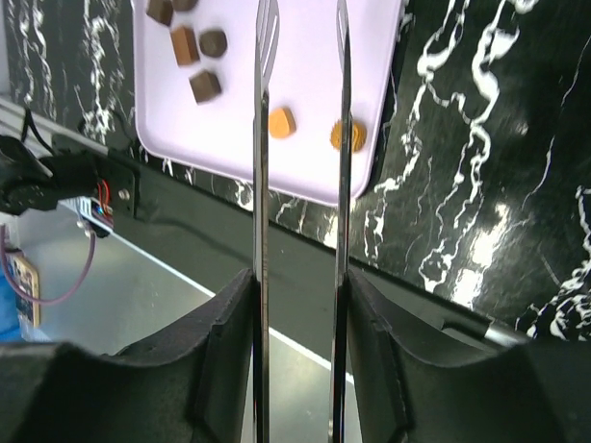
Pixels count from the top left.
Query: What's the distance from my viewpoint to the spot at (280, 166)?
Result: The camera is 381 mm from the spot at (280, 166).
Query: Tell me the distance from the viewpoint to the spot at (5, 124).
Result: Close to 674 mm.
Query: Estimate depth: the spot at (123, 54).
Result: About 469 mm.
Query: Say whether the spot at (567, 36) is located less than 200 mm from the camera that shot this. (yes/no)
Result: No.
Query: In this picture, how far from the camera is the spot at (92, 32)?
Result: 490 mm or so.
